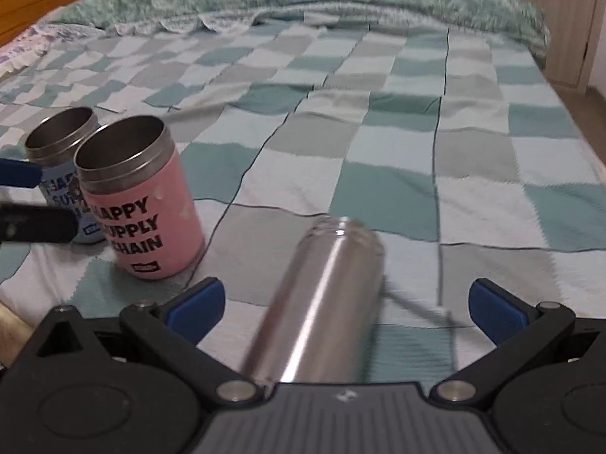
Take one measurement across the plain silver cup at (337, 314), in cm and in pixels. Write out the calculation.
Physical size ≈ 6.2 cm
Opposite edges: (277, 288), (372, 330)
Size in the image = √((372 - 277)² + (330 - 288)²) = 104 px
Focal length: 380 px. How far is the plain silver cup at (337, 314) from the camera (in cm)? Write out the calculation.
Depth = focal length · physical size / size in the image = 380 · 6.2 / 104 = 22.7 cm
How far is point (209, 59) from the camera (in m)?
0.699
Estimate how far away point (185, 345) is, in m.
0.069
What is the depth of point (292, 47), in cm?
76.9
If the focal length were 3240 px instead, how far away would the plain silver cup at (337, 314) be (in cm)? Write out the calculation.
Depth = focal length · physical size / size in the image = 3240 · 6.2 / 104 = 193.2 cm
